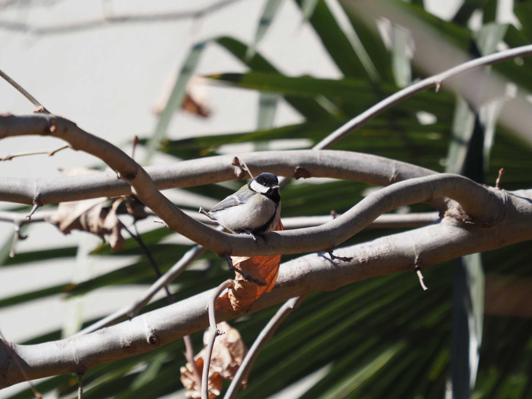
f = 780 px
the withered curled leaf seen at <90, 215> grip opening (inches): 3.2
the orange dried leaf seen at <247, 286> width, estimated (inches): 1.9
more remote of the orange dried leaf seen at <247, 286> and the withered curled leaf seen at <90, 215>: withered curled leaf
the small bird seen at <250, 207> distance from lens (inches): 33.9
